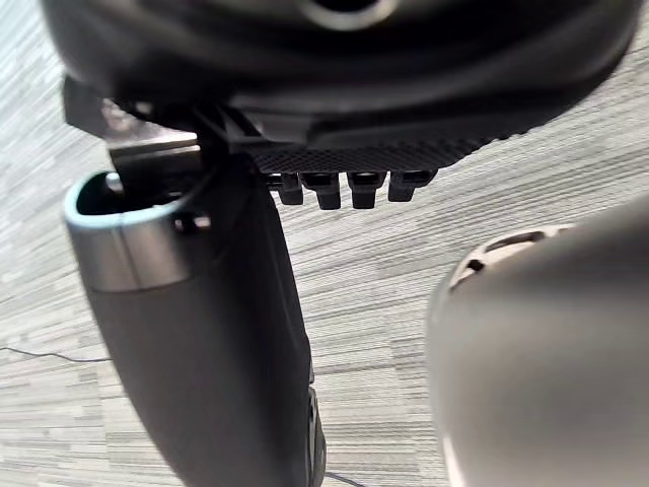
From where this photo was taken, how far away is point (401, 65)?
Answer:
40 millimetres
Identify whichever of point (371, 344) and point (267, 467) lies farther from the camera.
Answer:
Point (371, 344)
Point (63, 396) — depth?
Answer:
1050 millimetres
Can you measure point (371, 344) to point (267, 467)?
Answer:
622 millimetres
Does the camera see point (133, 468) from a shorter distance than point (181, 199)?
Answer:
No
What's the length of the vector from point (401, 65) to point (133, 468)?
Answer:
1271 millimetres
